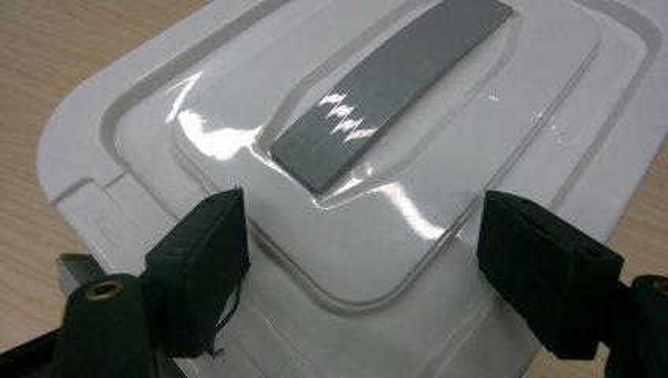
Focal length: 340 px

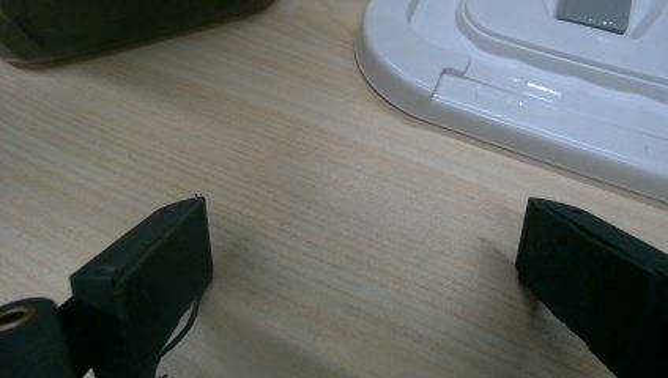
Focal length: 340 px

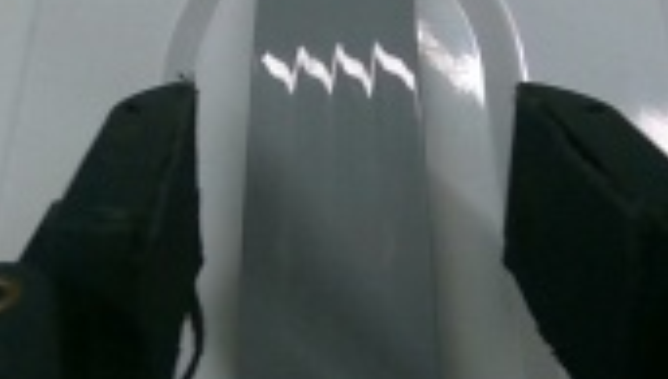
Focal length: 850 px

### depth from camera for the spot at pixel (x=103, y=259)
approx. 7.0 centimetres

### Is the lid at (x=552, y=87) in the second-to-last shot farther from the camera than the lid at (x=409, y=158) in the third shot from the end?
no

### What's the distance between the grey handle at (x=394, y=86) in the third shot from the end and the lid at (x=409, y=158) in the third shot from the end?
approx. 3.9 centimetres

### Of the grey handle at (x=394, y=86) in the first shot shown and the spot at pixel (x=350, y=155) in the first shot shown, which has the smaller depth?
the spot at pixel (x=350, y=155) in the first shot shown

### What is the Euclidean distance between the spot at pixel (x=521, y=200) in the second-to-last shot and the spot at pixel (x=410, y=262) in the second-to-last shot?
approx. 4.3 centimetres

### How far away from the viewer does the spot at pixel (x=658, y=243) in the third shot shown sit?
approx. 7.1 centimetres

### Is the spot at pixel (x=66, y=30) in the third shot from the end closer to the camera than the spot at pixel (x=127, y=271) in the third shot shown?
no

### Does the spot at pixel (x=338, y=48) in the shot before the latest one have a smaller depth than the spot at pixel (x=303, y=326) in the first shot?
no

